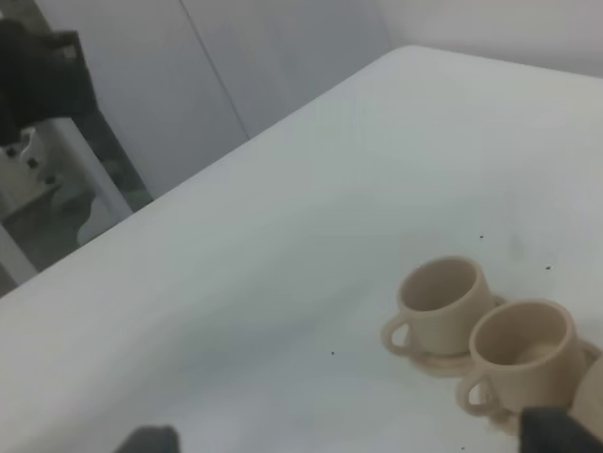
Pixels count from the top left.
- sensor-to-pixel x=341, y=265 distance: 64.3 cm.
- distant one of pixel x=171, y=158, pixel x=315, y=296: Pixel x=171, y=158.
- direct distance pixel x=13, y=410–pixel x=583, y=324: 46.5 cm.
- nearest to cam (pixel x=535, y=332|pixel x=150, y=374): Pixel x=535, y=332.
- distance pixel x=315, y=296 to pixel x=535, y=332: 21.4 cm.
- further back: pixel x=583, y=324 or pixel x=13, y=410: Pixel x=13, y=410.
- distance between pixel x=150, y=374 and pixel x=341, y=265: 17.4 cm.
